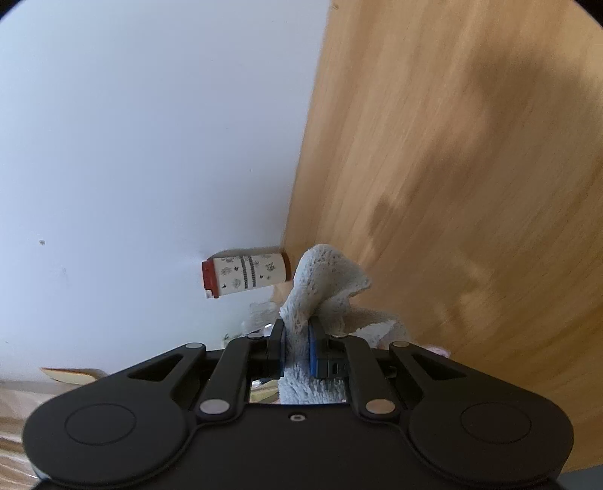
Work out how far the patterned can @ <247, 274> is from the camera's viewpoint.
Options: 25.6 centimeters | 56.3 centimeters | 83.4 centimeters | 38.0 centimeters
56.3 centimeters
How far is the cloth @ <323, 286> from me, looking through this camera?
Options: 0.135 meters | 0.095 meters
0.135 meters
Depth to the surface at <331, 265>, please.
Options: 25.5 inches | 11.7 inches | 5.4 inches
5.4 inches
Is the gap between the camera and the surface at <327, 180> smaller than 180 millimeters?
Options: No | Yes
No
